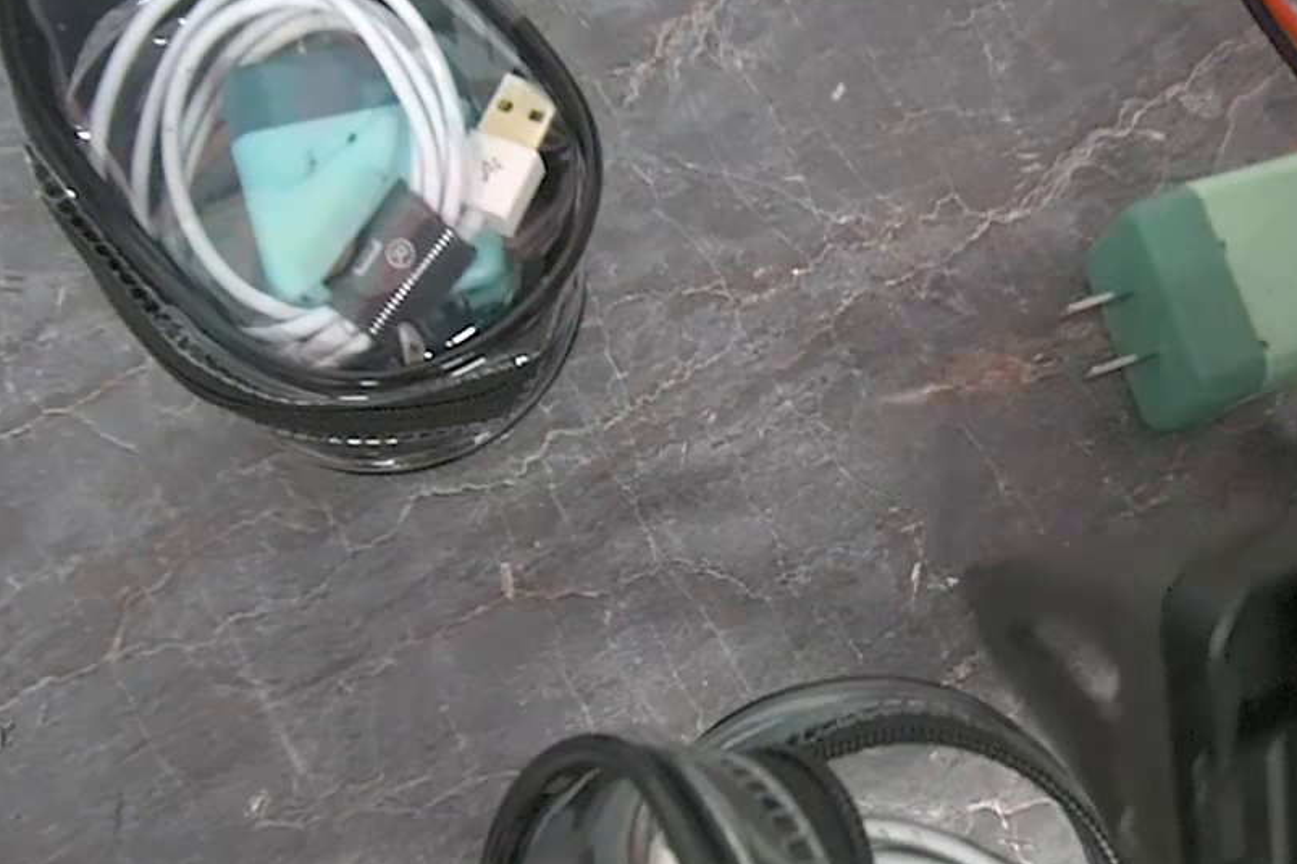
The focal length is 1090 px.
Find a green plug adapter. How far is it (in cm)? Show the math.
Location: (1229, 286)
Edges: (1173, 189), (1260, 394)
Size in the image = √((1260 - 1173)² + (394 - 189)²) = 223 px
Physical size ≈ 4.2 cm
Distance = focal length · physical size / size in the image = 1090 · 4.2 / 223 = 20.5 cm
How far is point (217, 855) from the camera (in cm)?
19.0
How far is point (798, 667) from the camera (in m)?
0.213
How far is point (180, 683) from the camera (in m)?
0.194
